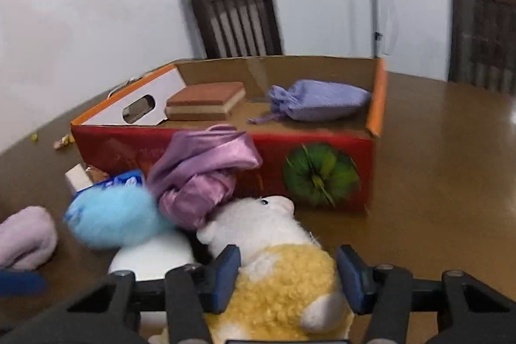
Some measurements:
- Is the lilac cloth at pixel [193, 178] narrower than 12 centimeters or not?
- Yes.
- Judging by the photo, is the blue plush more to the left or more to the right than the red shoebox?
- Left.
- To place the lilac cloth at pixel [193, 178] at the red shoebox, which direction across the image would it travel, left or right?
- Right.
